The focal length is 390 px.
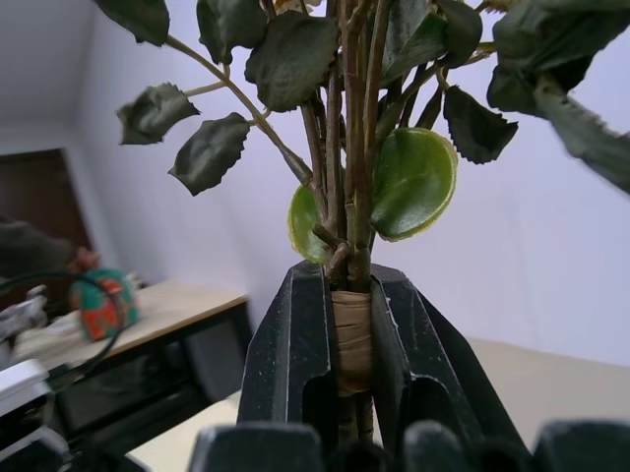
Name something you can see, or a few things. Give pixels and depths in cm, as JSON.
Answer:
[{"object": "rose bouquet", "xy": [350, 147], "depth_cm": 8.9}]

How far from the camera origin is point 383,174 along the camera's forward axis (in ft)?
0.307

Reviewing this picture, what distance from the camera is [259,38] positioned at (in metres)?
0.090

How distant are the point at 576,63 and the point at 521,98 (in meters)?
0.012

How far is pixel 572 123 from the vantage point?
0.081m

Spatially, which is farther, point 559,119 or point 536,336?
point 536,336

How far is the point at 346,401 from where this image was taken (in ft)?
0.262

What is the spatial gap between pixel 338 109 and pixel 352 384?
6.1 cm

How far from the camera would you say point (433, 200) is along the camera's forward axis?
3.40 inches

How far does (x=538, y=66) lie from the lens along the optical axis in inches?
3.26

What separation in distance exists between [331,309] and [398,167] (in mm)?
40

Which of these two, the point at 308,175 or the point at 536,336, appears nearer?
the point at 308,175

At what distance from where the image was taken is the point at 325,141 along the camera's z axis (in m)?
0.095

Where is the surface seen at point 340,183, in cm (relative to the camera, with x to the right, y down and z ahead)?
(0.7, -1.2, 9.3)

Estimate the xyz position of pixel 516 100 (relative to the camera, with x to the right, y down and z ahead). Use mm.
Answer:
(49, -32, 91)

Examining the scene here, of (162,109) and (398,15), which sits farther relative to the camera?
(162,109)

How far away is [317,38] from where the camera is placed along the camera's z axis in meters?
0.086
